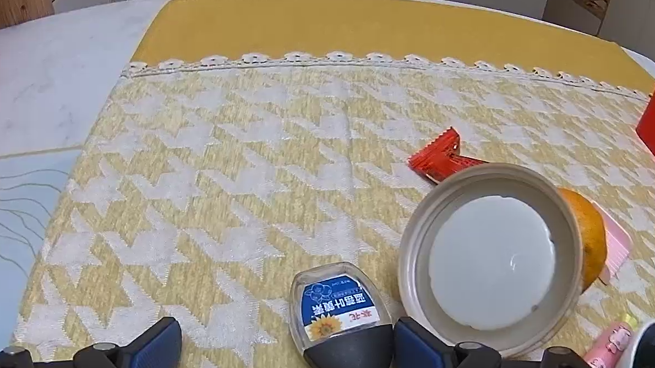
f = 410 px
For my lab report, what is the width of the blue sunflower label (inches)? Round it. roughly 1 inch
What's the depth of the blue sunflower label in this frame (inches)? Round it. roughly 6 inches
